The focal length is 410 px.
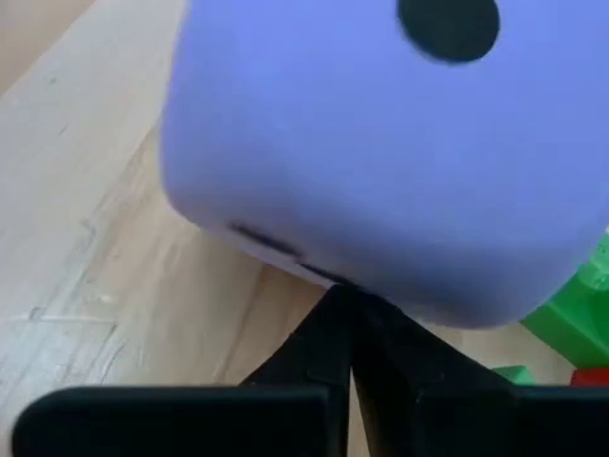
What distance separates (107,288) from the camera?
11.9 centimetres

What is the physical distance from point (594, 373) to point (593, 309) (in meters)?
0.026

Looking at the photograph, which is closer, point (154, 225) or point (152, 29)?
point (154, 225)

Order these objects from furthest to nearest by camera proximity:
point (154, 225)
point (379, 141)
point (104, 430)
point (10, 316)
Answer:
point (154, 225) → point (10, 316) → point (379, 141) → point (104, 430)

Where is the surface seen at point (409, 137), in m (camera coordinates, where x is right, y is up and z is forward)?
(0.016, 0.013, 0.061)

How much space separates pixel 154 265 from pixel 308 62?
0.089 meters

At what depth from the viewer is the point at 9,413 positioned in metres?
0.101

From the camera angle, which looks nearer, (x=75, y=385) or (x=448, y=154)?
(x=448, y=154)

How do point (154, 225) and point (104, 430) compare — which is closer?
point (104, 430)

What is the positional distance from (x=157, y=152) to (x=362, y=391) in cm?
10.2

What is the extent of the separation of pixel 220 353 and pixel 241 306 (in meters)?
0.015

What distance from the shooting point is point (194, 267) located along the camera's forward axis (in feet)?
0.425

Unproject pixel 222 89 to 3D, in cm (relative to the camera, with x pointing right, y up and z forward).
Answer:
(-1.2, 2.0, 6.1)

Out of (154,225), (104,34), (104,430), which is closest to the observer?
(104,430)

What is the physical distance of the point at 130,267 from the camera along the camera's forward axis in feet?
0.406

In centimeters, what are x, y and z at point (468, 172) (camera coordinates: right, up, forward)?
(2.5, 0.9, 6.2)

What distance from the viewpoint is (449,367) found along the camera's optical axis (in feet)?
0.206

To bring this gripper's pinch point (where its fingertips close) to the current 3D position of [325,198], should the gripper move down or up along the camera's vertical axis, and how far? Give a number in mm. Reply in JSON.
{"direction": "up", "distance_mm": 25}

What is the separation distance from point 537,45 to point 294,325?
99mm

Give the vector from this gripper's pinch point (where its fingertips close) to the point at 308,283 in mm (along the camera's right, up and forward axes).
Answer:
(-12, 2, 30)

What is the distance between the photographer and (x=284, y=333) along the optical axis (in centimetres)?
13.0

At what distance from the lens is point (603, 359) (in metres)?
0.146

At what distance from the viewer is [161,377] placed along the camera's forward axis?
0.114 meters

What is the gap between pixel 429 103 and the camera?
0.199 ft

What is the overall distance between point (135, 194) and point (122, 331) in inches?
1.71

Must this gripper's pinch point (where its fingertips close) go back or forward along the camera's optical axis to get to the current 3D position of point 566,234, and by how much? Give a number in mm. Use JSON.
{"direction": "back", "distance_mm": 42}

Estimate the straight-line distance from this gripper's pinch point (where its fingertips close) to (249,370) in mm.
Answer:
39
